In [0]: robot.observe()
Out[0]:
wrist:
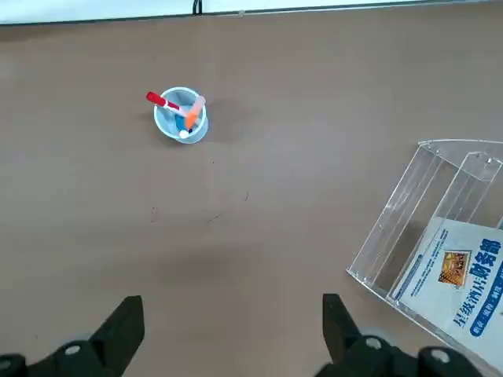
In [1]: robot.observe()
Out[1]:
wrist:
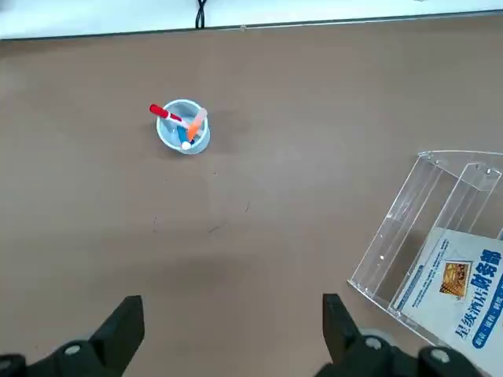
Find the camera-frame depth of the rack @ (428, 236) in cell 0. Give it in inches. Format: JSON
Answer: {"estimate_in": 21.6}
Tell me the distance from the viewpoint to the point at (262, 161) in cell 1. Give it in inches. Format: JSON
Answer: {"estimate_in": 25.1}
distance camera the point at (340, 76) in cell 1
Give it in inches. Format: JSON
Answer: {"estimate_in": 25.3}
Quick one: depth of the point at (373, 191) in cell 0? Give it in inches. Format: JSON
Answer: {"estimate_in": 25.1}
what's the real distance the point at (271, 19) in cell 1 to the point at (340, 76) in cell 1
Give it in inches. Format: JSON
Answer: {"estimate_in": 7.4}
